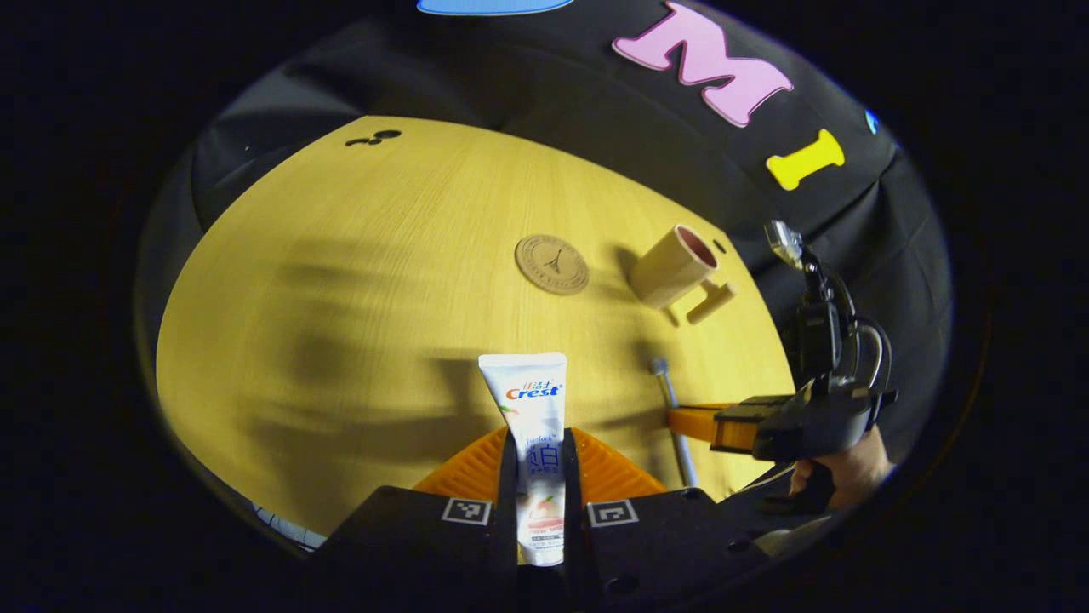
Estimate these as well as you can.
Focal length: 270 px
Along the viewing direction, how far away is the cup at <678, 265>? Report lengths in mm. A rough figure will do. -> About 283 mm
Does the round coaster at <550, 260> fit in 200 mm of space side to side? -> Yes
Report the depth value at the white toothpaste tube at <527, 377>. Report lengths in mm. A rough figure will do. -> About 111 mm
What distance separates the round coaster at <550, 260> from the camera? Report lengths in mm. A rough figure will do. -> About 313 mm
